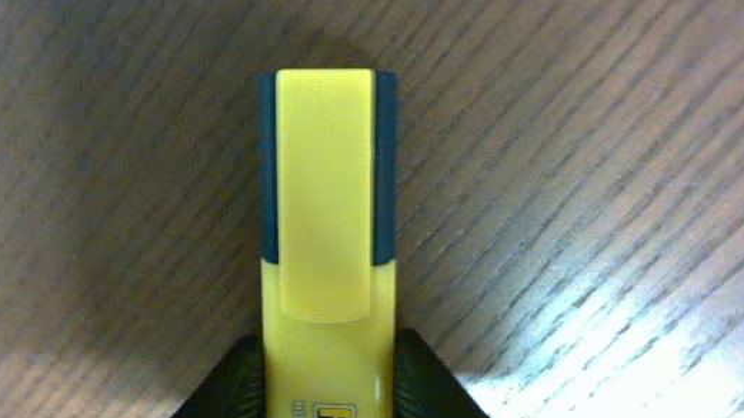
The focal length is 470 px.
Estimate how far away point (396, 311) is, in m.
0.094
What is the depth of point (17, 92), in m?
0.093
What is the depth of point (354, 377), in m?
0.083
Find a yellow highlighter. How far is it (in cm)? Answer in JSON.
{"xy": [327, 107], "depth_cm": 7.4}
